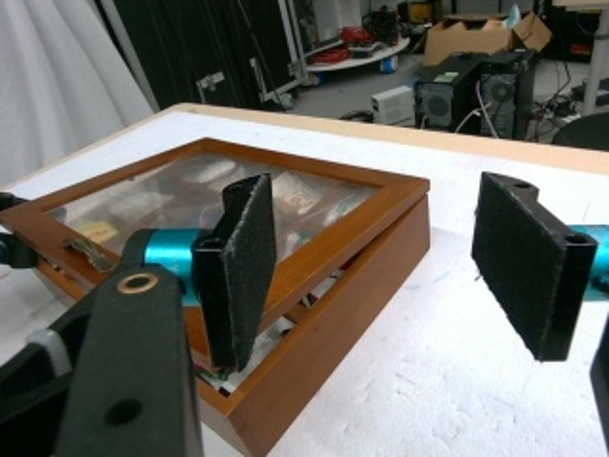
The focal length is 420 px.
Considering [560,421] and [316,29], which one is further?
[316,29]

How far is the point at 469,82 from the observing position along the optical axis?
157.4cm

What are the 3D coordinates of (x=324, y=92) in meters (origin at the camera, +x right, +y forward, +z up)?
(0.137, 2.720, 0.896)

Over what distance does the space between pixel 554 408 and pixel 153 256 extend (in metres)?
0.219

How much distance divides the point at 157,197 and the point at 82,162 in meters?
0.335

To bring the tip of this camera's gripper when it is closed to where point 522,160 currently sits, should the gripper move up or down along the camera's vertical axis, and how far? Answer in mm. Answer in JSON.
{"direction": "up", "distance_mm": 76}

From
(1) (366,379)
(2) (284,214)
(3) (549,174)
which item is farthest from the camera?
(3) (549,174)

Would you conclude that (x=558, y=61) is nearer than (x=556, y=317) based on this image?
No

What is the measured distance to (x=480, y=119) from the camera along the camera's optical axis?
1.652m

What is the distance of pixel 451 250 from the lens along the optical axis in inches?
12.50

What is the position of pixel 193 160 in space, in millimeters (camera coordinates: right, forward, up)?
(-109, 421, 67)

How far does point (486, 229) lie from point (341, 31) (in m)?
3.098

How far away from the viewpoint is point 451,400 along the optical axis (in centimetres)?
22.2

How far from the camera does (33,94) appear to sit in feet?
5.204

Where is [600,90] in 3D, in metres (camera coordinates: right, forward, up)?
(1.433, 1.866, 0.670)

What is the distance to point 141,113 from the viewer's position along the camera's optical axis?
73.39 inches

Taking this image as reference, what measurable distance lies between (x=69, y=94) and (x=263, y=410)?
71.18 inches

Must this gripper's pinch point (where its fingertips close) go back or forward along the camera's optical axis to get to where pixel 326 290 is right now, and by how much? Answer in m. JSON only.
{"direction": "forward", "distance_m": 0.126}

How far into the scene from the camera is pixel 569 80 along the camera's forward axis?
2122mm

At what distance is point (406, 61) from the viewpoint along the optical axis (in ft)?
9.520

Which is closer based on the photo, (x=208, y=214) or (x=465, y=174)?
(x=208, y=214)

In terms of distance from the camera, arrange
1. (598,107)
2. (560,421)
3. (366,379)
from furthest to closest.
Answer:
(598,107) > (366,379) > (560,421)

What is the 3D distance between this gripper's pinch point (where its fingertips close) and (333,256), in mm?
131

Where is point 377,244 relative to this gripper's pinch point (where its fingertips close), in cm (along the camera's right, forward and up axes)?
(2.7, 14.8, -0.4)

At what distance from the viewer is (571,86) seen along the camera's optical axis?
6.731ft

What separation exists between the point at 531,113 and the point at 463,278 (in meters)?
1.852

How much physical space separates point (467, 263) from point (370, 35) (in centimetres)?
293.5
